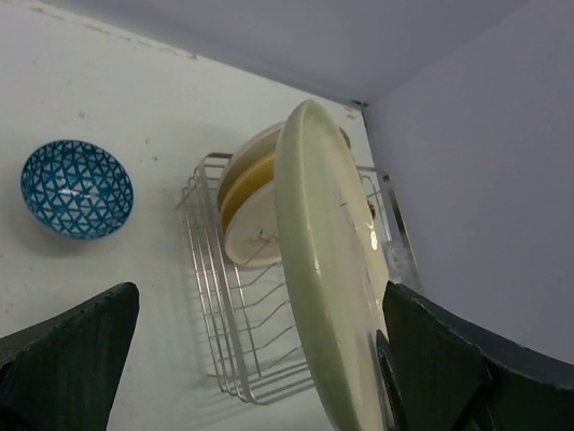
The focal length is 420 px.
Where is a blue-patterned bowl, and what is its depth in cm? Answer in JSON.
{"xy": [77, 190], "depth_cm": 49.9}
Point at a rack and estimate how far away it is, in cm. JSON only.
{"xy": [252, 346], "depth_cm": 60.3}
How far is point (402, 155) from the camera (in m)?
0.960
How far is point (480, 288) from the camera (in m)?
0.824
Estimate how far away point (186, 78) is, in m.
0.674
